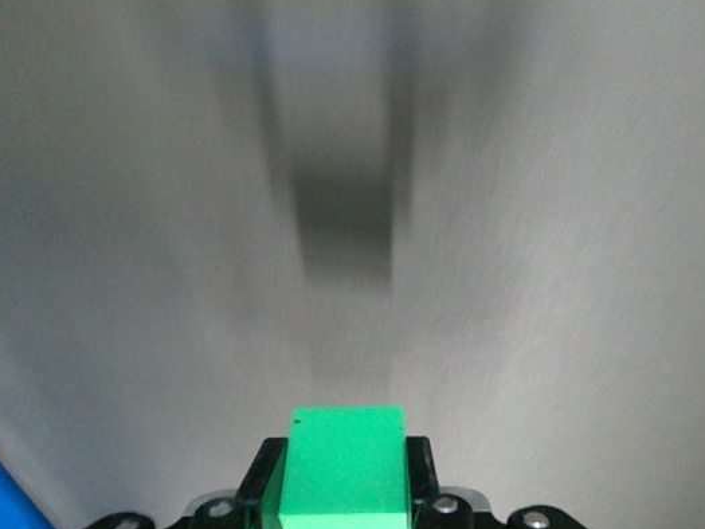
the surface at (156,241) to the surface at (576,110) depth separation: 6.1 cm
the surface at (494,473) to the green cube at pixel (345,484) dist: 15.5 cm
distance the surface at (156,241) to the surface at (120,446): 16.0 cm
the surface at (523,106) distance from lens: 16.2 cm
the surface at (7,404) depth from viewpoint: 30.9 cm
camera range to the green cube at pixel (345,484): 13.7 cm
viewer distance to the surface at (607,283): 18.9 cm
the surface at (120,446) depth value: 31.1 cm
